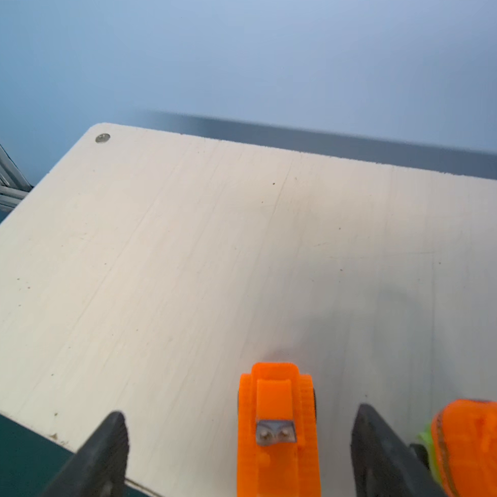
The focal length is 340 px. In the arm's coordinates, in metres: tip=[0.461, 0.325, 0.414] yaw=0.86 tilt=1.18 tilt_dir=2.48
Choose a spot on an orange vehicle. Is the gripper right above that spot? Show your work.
Orange vehicle: at (279, 438)
Spot straight below the gripper: (237, 449)
Error right in the image ≈ 0.015 m
Error up in the image ≈ 0.001 m
Image right, in the arm's axes = (cos(yaw), sin(yaw)) = (cos(0.86), sin(0.86)) = (0.652, 0.758)
Image up, in the arm's axes = (-sin(yaw), cos(yaw)) = (-0.758, 0.652)
Move = error right × image right + error up × image up = 0.015 × (0.652, 0.758) + 0.001 × (-0.758, 0.652) = (0.009, 0.012) m
New position = tip + move = (0.461, 0.325) + (0.009, 0.012) = (0.470, 0.337) m
Length of the move = √(0.009² + 0.012²) = 0.015 m
Lined up (within 0.02 m)? 0.015 < 0.02, so yes
